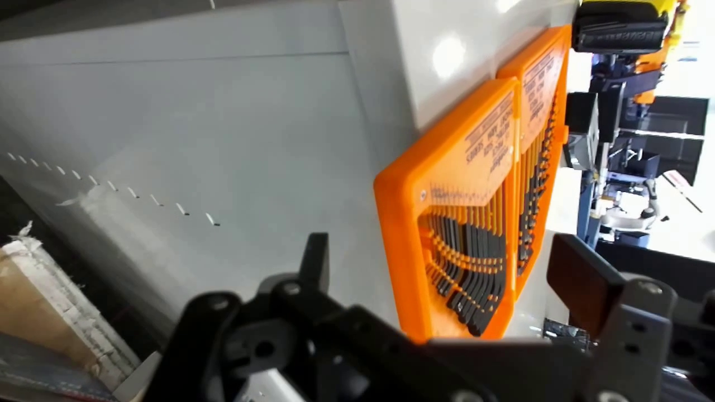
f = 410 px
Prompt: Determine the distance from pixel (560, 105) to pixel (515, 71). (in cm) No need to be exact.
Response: approx. 13 centimeters

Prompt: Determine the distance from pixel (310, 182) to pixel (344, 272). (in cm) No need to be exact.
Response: approx. 9 centimeters

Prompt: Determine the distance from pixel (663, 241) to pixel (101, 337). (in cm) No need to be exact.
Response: approx. 477 centimeters

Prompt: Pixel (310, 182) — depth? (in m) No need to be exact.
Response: approx. 0.26 meters

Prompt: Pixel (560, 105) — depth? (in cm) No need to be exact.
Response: approx. 35 centimeters

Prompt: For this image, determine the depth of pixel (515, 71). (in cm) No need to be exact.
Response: approx. 25 centimeters

